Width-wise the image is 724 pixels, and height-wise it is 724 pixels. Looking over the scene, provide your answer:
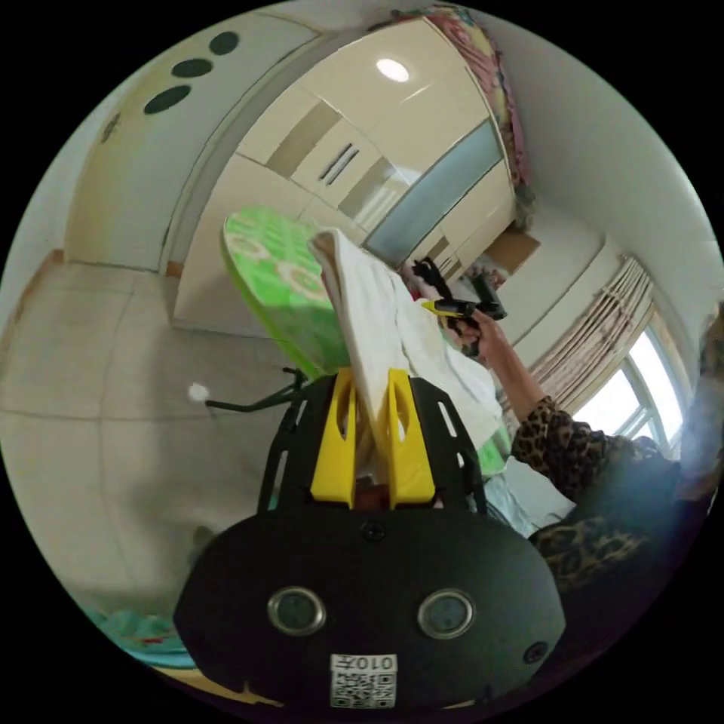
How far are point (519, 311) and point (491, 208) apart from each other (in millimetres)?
1210

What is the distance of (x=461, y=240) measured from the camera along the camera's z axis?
1.764 meters

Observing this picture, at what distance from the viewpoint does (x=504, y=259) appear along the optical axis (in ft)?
6.903

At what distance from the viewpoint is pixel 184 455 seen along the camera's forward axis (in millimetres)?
653

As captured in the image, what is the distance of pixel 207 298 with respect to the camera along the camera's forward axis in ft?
3.171

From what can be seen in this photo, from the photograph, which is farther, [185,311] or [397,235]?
[397,235]

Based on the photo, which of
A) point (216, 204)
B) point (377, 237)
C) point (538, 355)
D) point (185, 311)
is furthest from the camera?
point (538, 355)

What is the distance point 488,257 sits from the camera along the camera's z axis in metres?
2.213

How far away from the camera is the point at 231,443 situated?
85.2cm

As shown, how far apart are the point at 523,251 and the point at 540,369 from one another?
58.98 inches

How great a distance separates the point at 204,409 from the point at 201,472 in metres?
0.319

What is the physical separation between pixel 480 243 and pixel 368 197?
1627 mm

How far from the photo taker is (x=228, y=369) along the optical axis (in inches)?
43.26

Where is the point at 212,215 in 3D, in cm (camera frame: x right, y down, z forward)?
(-69.6, -70.2, 65.8)

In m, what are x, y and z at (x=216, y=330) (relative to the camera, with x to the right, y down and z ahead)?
(-0.969, -0.251, 1.170)

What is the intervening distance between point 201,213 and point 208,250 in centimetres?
19.4

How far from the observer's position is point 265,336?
1.468 meters

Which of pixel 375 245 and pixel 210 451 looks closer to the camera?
pixel 210 451

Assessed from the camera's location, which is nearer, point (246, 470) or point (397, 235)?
point (246, 470)

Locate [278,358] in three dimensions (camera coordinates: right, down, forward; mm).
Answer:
(-623, -76, 1461)

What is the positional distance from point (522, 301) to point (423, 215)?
1.642 metres

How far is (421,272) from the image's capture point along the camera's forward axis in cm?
158.3

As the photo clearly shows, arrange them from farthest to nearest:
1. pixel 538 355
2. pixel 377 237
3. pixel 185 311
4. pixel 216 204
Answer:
pixel 538 355
pixel 377 237
pixel 185 311
pixel 216 204
